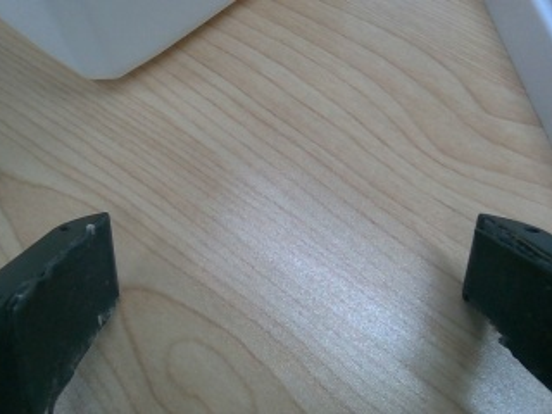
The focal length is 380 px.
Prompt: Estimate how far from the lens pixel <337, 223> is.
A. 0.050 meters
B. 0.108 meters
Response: B. 0.108 meters

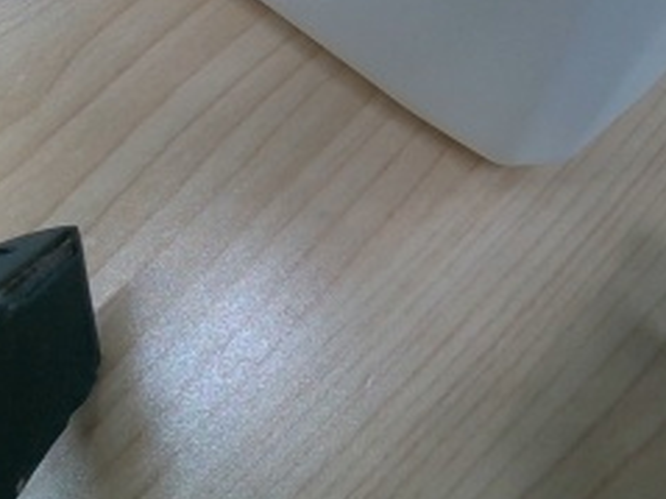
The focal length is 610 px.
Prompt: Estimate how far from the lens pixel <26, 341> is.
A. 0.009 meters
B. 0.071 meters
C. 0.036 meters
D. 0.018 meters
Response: B. 0.071 meters

